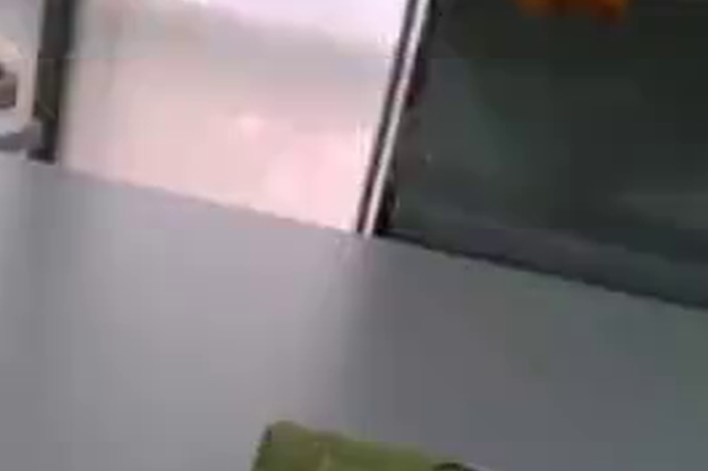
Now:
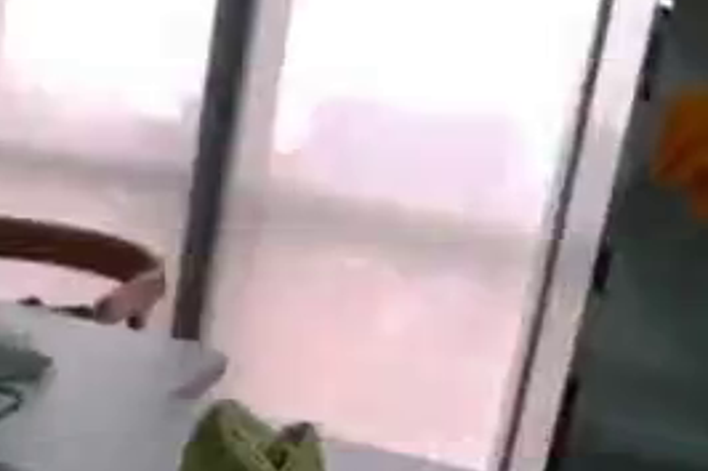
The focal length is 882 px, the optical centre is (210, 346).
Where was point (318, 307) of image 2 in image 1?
[176, 126]
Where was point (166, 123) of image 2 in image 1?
out of view
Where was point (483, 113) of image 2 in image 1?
out of view
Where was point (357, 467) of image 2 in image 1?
[142, 199]
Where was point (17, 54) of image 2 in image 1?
out of view
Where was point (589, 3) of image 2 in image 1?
out of view
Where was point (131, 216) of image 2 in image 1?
out of view
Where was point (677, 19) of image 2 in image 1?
out of view
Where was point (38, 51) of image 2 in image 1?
out of view
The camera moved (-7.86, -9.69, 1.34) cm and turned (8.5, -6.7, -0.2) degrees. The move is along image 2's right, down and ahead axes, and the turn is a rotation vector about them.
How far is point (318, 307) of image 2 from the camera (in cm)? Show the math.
Same point in image 1: (176, 126)
Lens distortion: small
Corrected for the turn = (176, 126) rotated by (-8.5, 6.7, 0.2) degrees = (280, 261)
Parallax in y = 261 - 307 = -46 px
Pixels from centre = 261 - 346 = -85 px
Depth = (focal length · move down - pixels from centre · move ahead) / parallax = (882 · (-9.69) - (-85) · 1.34) / (-46) = (-8546.58 - (-113.9)) / (-46) = -8432.68 / (-46) = 183.3 cm
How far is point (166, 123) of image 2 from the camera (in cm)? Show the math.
Same point in image 1: out of view, so can't triangulate
Estimated depth ≈ 187.7 cm
